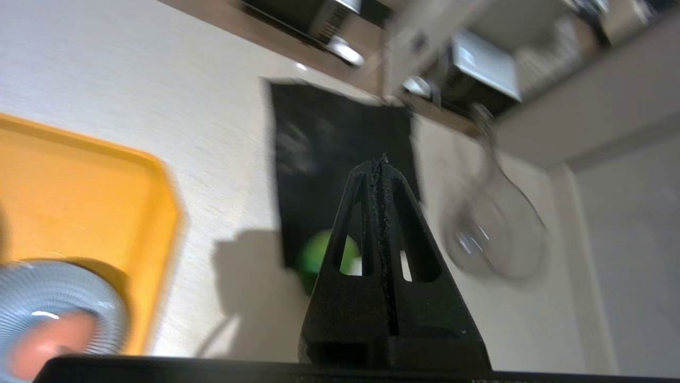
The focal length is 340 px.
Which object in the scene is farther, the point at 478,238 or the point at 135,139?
the point at 478,238

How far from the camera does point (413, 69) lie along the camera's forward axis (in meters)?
1.468

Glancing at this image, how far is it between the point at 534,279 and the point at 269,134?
0.503 meters

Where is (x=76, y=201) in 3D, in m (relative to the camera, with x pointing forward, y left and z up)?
(0.335, 0.262, -0.008)

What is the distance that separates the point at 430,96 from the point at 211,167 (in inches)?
61.46

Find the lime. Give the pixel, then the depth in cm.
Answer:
[313, 255], 37.1 cm

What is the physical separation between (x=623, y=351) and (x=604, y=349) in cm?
2.5

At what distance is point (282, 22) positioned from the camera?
1540 mm

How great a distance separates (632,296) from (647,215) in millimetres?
138

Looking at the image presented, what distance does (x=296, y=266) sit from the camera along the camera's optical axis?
0.409 meters

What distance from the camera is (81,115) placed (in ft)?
1.193

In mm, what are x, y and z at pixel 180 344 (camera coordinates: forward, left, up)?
(336, 158, -151)

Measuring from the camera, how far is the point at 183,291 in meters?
0.349

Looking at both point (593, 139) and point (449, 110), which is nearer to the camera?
point (593, 139)

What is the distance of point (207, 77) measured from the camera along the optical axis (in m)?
0.445

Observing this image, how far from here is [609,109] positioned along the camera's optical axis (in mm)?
732

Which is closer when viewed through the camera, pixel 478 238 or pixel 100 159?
pixel 100 159

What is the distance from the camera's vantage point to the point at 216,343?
348mm
